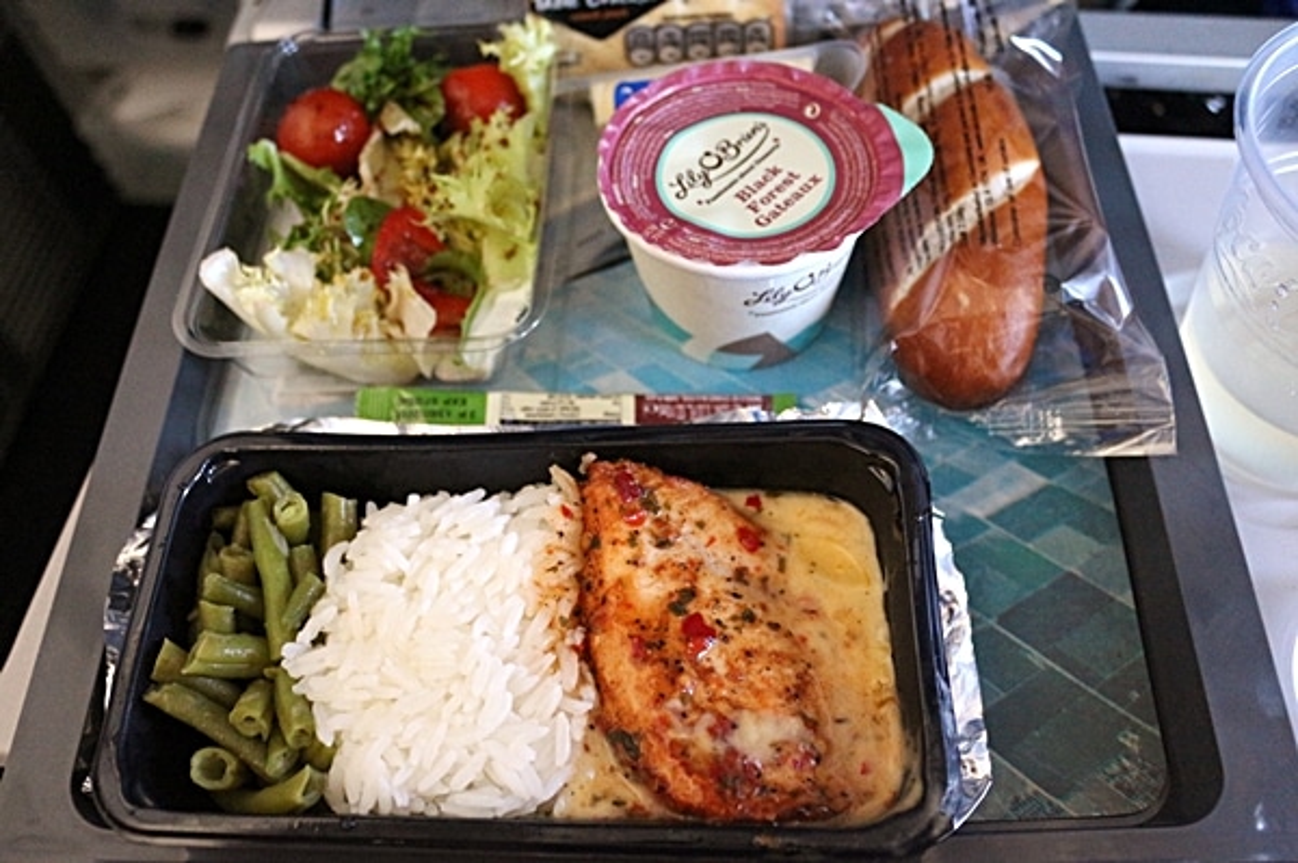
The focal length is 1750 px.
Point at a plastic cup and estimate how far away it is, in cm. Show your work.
Position in the image: (751, 200)
Endpoints: (656, 312), (842, 87)
Size in pixels = √((842 − 656)² + (312 − 87)²) = 292 px
Actual size ≈ 7.7 cm
Distance from the camera = focal length × actual size / size in pixels = 1750 × 7.7 / 292 = 46.1 cm
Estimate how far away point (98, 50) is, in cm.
58.2
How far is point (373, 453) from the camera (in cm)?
43.2
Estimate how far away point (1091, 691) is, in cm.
42.4
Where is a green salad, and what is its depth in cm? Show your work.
Position in the image: (403, 210)
Endpoints: (308, 362), (528, 16)
Size in pixels = √((528 − 308)² + (362 − 16)²) = 410 px
Actual size ≈ 11.6 cm
Distance from the camera = focal length × actual size / size in pixels = 1750 × 11.6 / 410 = 49.5 cm
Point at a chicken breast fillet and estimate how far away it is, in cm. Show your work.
Position in the image: (702, 652)
Endpoints: (615, 461), (771, 820)
Size in pixels = √((771 − 615)² + (820 − 461)²) = 391 px
Actual size ≈ 9.0 cm
Distance from the camera = focal length × actual size / size in pixels = 1750 × 9.0 / 391 = 40.3 cm
